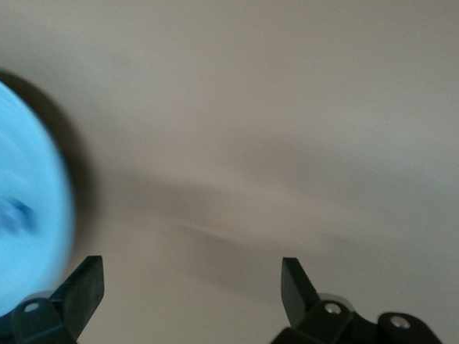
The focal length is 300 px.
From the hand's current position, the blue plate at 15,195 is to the left.
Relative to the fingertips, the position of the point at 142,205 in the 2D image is higher.
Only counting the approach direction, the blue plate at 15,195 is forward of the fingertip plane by 5.9 cm.
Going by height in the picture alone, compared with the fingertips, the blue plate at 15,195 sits higher.
